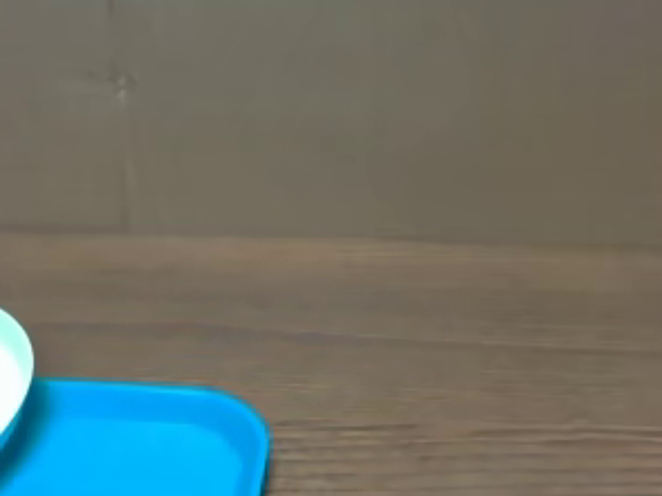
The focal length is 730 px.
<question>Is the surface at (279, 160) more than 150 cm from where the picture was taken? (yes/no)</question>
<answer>No</answer>
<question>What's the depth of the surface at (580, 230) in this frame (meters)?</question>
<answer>About 0.612 m from the camera.</answer>
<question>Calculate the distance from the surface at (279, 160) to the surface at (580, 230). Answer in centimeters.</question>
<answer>Looks like 25.8 cm.</answer>
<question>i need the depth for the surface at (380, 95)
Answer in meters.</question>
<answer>Estimated at 0.578 m.</answer>
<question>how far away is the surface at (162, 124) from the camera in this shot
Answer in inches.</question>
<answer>23.5 in.</answer>
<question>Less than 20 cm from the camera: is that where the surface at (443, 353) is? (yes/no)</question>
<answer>No</answer>
